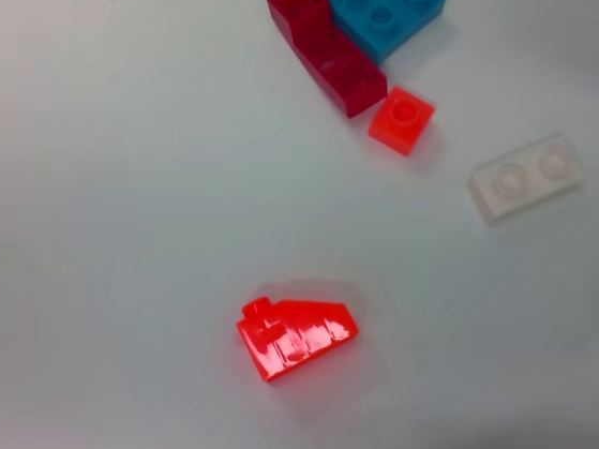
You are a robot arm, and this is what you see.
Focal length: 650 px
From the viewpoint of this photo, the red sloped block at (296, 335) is 19cm away.
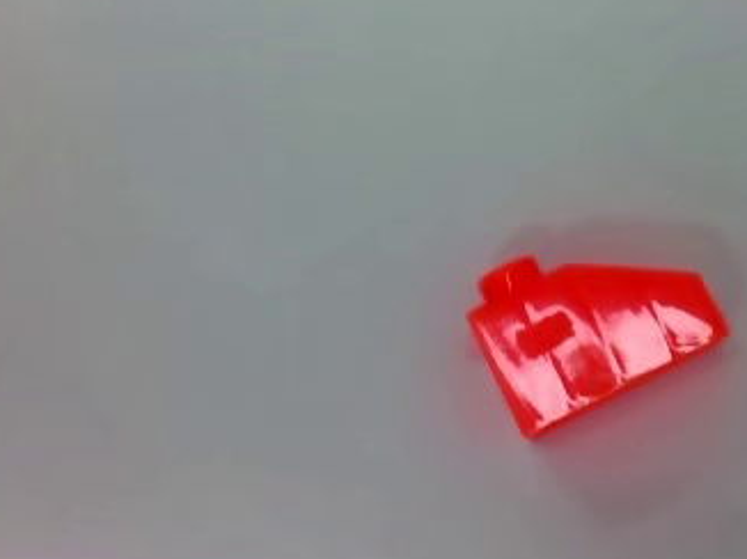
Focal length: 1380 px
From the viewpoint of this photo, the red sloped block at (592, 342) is 19cm away.
